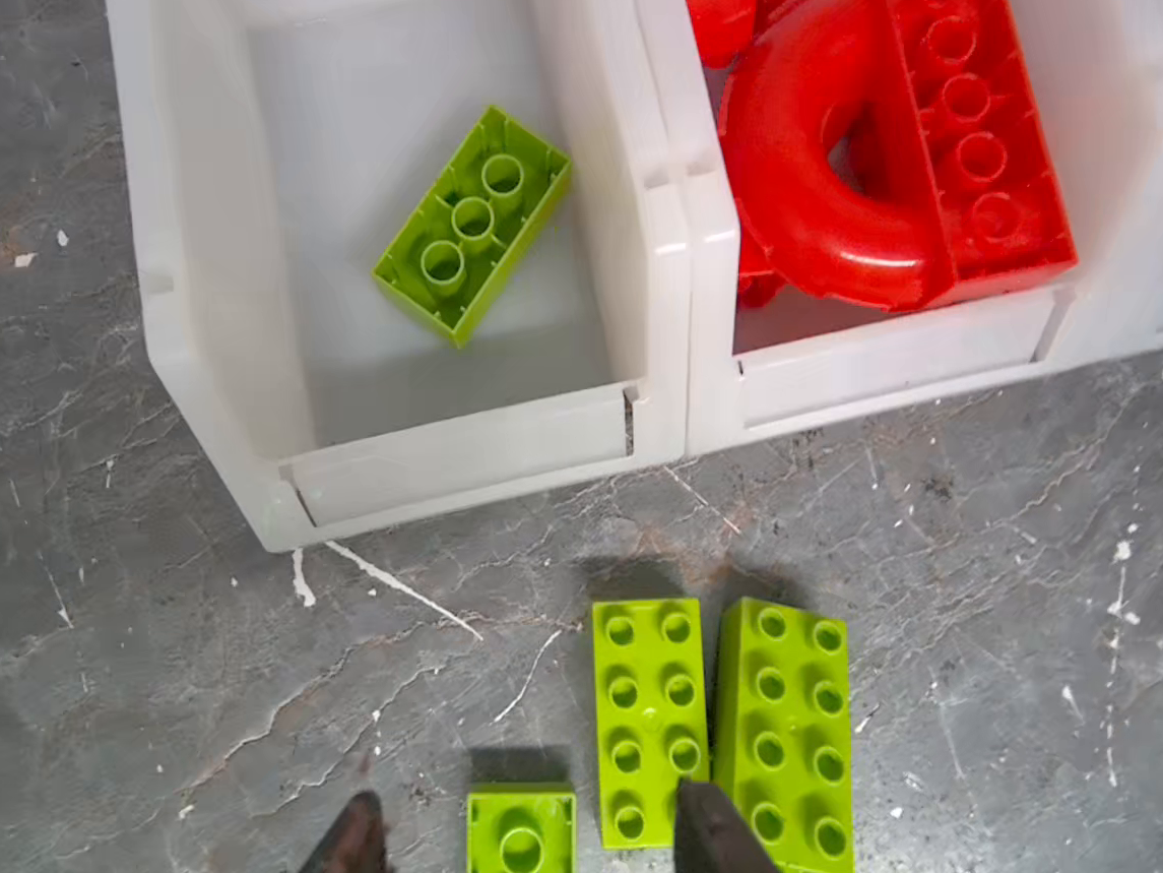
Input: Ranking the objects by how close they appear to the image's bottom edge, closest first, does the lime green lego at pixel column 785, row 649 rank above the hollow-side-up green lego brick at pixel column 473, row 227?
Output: yes
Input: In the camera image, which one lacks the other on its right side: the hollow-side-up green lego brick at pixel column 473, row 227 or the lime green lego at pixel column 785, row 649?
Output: the lime green lego
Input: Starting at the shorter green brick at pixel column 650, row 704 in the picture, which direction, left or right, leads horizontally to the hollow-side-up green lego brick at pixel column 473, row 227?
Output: left
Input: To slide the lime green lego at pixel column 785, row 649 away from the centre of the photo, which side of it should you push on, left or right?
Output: left
